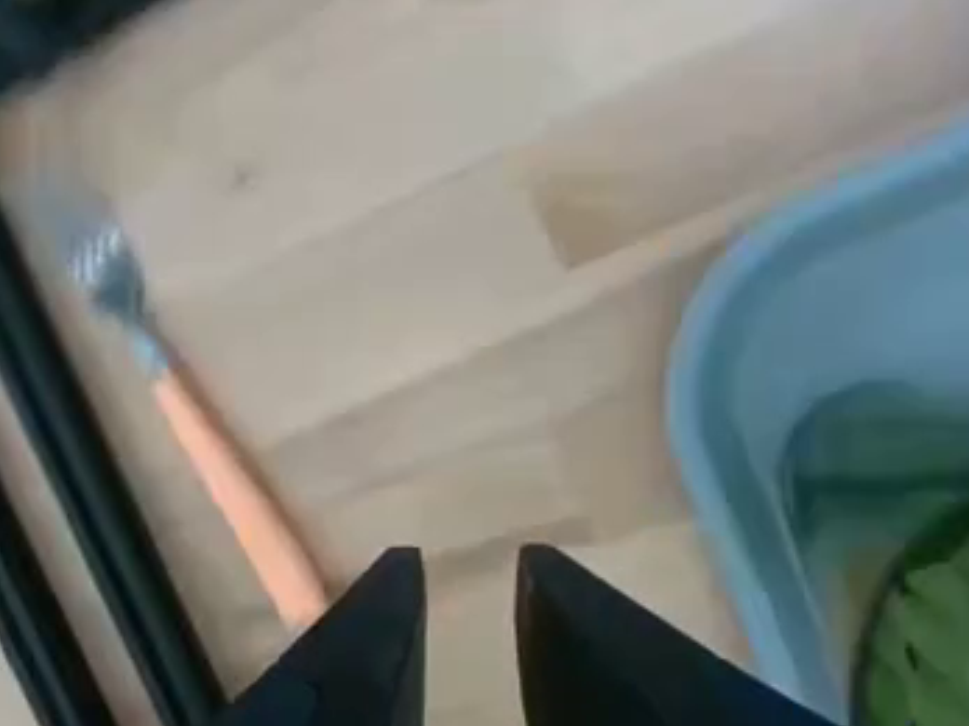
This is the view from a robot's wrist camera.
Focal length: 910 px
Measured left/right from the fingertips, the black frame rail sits 5.0 in to the left.
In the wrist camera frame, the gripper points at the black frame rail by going up.
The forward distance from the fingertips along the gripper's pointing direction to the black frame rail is 9.4 in.
